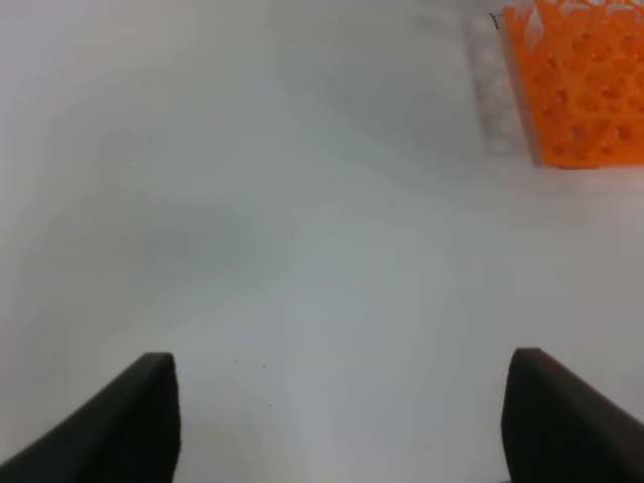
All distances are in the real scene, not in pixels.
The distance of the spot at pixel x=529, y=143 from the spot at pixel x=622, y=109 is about 3 in.
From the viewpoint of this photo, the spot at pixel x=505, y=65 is 19 in away.
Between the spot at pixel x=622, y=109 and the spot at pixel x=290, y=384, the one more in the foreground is the spot at pixel x=290, y=384.
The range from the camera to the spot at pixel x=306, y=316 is 15 in.
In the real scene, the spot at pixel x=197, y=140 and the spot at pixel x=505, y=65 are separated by 10 in, point to point.
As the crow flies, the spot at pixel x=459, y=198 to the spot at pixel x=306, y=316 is 5 in.
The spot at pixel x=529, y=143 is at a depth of 18 in.
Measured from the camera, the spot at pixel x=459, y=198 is 17 in away.
